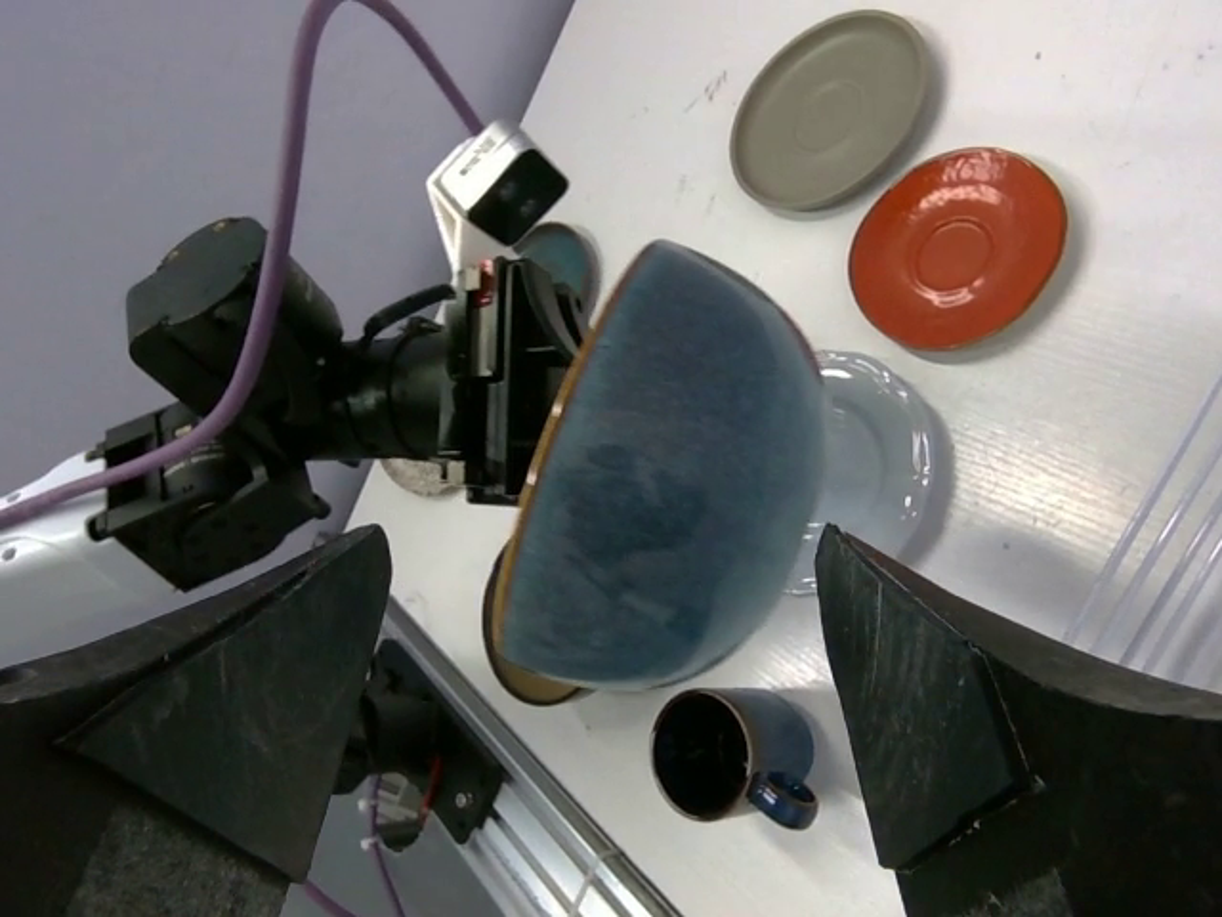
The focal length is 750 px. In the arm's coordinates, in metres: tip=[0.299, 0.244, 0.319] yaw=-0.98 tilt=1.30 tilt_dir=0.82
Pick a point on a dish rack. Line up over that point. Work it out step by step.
Dish rack: pixel (1152, 612)
Going straight down, the gripper lands at: (729, 580)
Error right in the image ≈ 0.057 m
Error up in the image ≈ 0.015 m, ignoring height (the point only appears below the landing spot because of the viewpoint)
Image right, in the arm's axes = (cos(yaw), sin(yaw)) = (cos(-0.98), sin(-0.98)) = (0.557, -0.830)
Image up, in the arm's axes = (-sin(yaw), cos(yaw)) = (0.830, 0.557)
Move = error right × image right + error up × image up = 0.057 × (0.557, -0.830) + 0.015 × (0.830, 0.557) = (0.044, -0.039) m
Target = tip + move = (0.299, 0.244) + (0.044, -0.039) = (0.343, 0.205) m
Distance to move = √(0.044² + (-0.039)²) = 0.059 m
Lined up already (within 0.02 m)? 0.059 ≥ 0.02, so no
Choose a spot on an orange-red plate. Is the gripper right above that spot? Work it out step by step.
Orange-red plate: pixel (957, 249)
Going straight down, the gripper lands at: (729, 580)
Error right in the image ≈ 0.005 m
Error up in the image ≈ 0.222 m
Image right, in the arm's axes = (cos(yaw), sin(yaw)) = (cos(-0.98), sin(-0.98)) = (0.557, -0.830)
Image up, in the arm's axes = (-sin(yaw), cos(yaw)) = (0.830, 0.557)
Move = error right × image right + error up × image up = 0.005 × (0.557, -0.830) + 0.222 × (0.830, 0.557) = (0.187, 0.120) m
Target = tip + move = (0.299, 0.244) + (0.187, 0.120) = (0.486, 0.364) m
Distance to move = √(0.187² + 0.120²) = 0.222 m
Lined up (within 0.02 m)? 0.222 ≥ 0.02, so no
